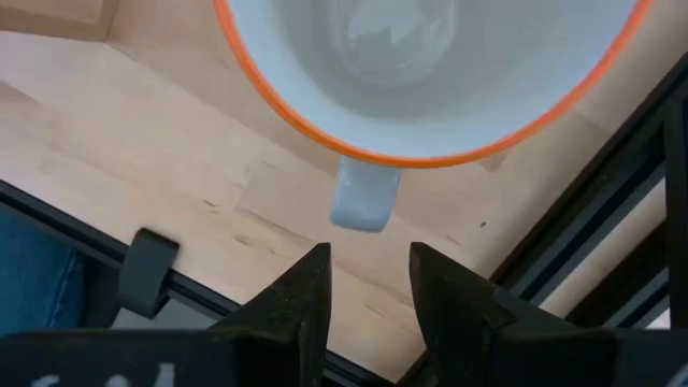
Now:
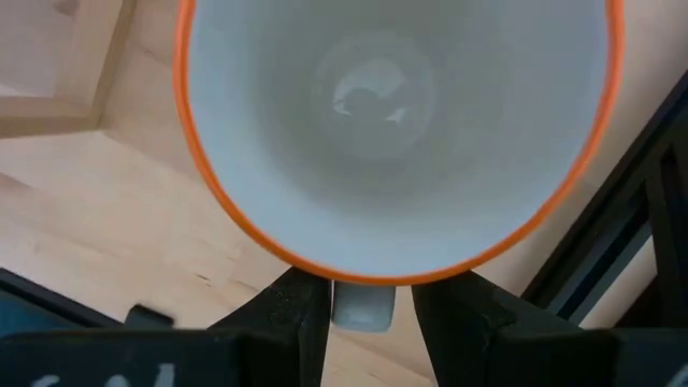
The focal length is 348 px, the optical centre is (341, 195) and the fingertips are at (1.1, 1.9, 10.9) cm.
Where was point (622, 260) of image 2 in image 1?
[627, 206]
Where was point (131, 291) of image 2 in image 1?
[137, 214]
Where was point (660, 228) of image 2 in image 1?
[674, 171]
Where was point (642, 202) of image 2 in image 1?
[657, 145]
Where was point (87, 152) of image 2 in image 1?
[94, 64]
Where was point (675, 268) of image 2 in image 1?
[681, 216]
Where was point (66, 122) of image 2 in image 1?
[73, 25]
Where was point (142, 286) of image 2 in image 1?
[147, 210]
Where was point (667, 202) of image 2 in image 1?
[685, 145]
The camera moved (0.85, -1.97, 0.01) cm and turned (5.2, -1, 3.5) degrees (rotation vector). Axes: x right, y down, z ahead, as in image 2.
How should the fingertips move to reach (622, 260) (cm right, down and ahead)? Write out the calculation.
In image 1: (627, 206)
Lens distortion: small
Corrected for the turn = (627, 206) rotated by (-5.2, 1, -3.5) degrees = (640, 220)
Shift in y = 220 - 260 = -40 px
Pixels from centre = 220 - 195 = 25 px
Depth = (focal length × move down - pixels from centre × move ahead) / shift = (348 × (-1.97) - 25 × 0.01) / (-40) = (-685.56 - 0.25) / (-40) = -685.81 / (-40) = 17.1 cm
Right of the camera ≈ 14.1 cm
Down from the camera ≈ 3.3 cm
Offset = (right, down, depth) - fingertips = (14.1, 3.3, 17.1) - (1.1, 1.9, 10.9) = (13.0, 1.4, 6.2) cm
Between the fingers? no
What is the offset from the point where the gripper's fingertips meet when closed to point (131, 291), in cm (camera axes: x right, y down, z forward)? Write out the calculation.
In image 1: (137, 214)
Lens distortion: small
Corrected for the turn = (137, 214) rotated by (-5.2, 1, -3.5) degrees = (145, 258)
Shift in y = 258 - 291 = -33 px
Pixels from centre = 258 - 195 = 63 px
Depth = (focal length × move down - pixels from centre × move ahead) / shift = (348 × (-1.97) - 63 × 0.01) / (-33) = (-685.56 - 0.63) / (-33) = -686.19 / (-33) = 20.8 cm
Right of the camera ≈ -12.7 cm
Down from the camera ≈ 5.9 cm
Offset = (right, down, depth) - fingertips = (-12.7, 5.9, 20.8) - (1.1, 1.9, 10.9) = (-13.8, 4.0, 9.9) cm
Between the fingers? no
